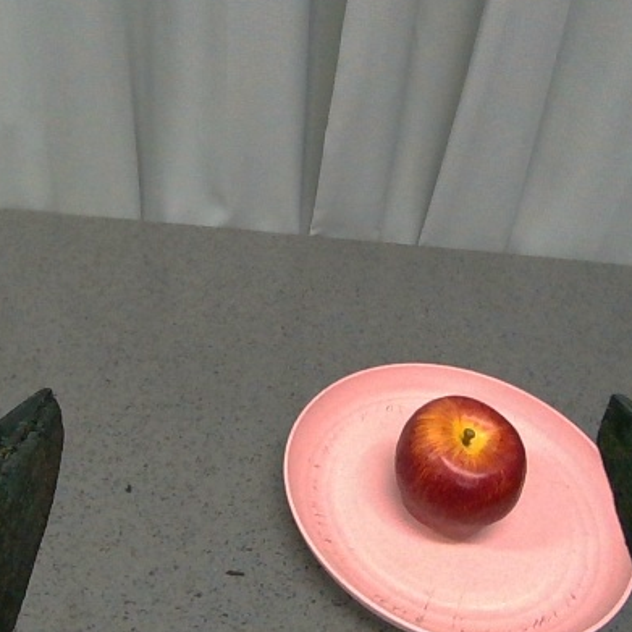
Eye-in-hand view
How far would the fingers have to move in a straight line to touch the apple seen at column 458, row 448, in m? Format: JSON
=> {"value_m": 0.315}
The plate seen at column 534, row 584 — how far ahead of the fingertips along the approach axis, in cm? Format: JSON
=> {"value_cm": 17.0}
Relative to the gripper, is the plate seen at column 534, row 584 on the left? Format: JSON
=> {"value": false}
